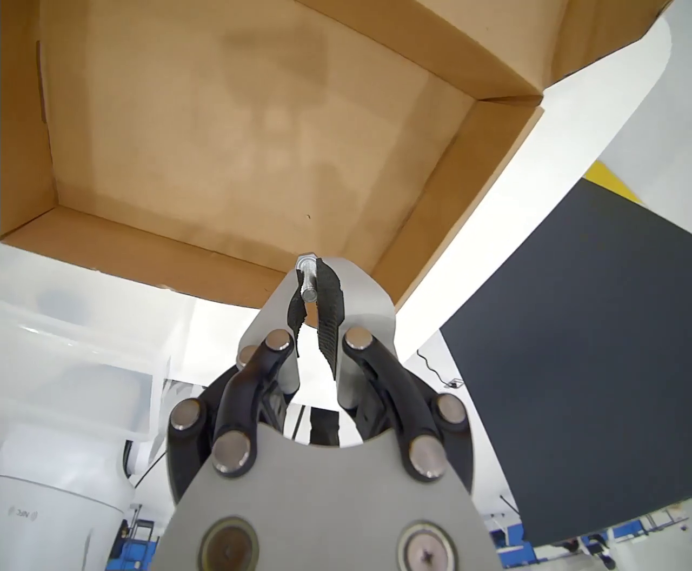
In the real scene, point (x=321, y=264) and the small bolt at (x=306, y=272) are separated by 1 centimeter, point to point.
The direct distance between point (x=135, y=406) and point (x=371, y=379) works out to 38 centimeters.
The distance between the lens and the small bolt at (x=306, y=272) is 13 centimeters.
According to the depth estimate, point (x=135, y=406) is 33 centimeters from the camera.
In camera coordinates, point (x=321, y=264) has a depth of 12 centimeters.
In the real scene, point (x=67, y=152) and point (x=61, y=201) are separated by 5 centimeters, point to point.
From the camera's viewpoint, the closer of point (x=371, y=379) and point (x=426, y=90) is point (x=371, y=379).
